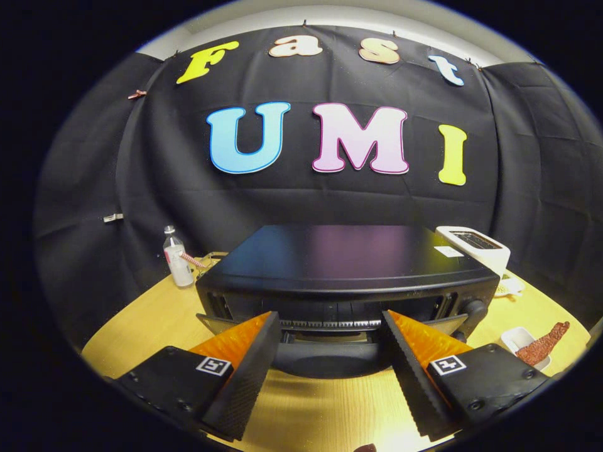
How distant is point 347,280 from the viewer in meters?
0.183

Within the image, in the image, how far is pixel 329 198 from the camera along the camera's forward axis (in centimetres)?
72.2

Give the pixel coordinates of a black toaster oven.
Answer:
[342,260]

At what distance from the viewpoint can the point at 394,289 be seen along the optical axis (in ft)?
0.527

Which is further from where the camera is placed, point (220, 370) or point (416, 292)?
point (416, 292)

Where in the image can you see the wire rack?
(330, 324)

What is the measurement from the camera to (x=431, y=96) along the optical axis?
59.5 centimetres

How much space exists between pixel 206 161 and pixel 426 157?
858 millimetres

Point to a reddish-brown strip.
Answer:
(543, 342)

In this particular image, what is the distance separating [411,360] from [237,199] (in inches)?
29.50

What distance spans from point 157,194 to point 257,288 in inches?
31.99

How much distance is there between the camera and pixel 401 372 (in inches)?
2.80

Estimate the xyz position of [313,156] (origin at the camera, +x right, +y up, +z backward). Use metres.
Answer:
(0.035, 0.282, -0.692)

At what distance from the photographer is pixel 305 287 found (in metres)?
0.177

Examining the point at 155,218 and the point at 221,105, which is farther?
the point at 155,218

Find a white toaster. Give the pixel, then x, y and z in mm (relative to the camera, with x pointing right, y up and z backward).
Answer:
(477,246), at (359, -45, -307)

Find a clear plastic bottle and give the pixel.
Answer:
[176, 257]

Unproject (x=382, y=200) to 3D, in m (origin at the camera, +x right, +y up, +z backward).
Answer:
(0.299, 0.112, -0.718)

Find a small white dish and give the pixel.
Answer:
(515,339)

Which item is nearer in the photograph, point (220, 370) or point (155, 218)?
point (220, 370)

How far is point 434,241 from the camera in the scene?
0.868ft

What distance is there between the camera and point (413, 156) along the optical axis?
2.210 ft

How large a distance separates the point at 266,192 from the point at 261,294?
592 millimetres
